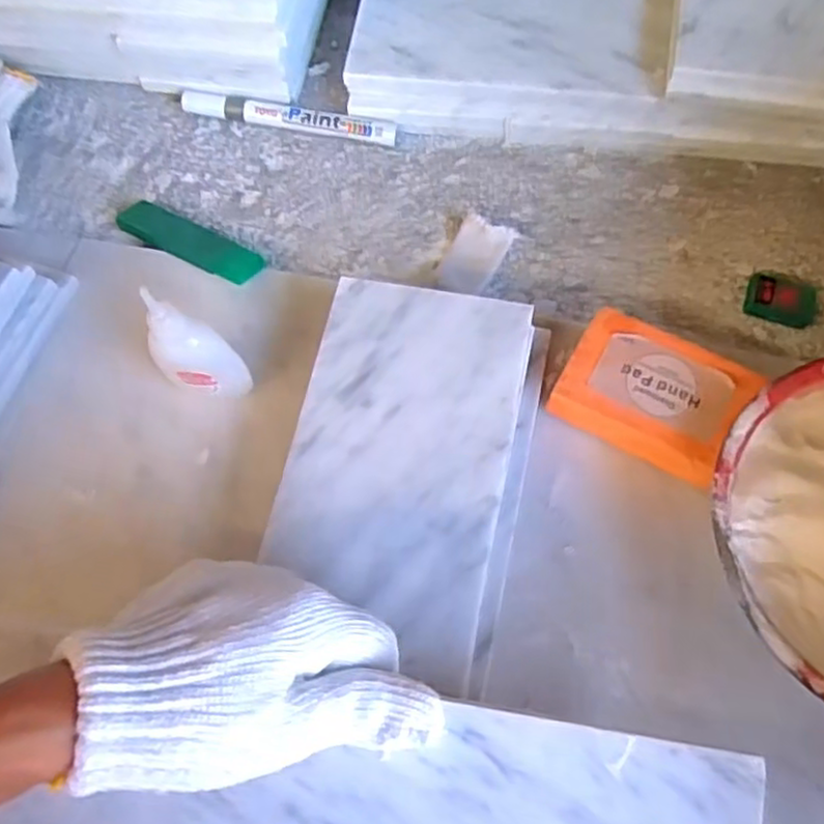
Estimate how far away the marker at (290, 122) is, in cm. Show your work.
Opposite edges: (180, 99), (397, 136)
Real size parallel to the image plane ≈ 14.5 cm
Apparent size = sqrt((397 - 180)^2 + (136 - 99)^2) = 220 px
Focal length ≈ 740 px
Distance = focal length * real size / apparent size = 740 * 14.5 / 220 = 48.8 cm
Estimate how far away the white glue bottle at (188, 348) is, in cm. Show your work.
Opposite edges: (139, 288), (251, 388)
Real size parallel to the image plane ≈ 7.5 cm
Apparent size = sqrt((251 - 139)^2 + (388 - 288)^2) = 150 px
Distance = focal length * real size / apparent size = 740 * 7.5 / 150 = 37.0 cm
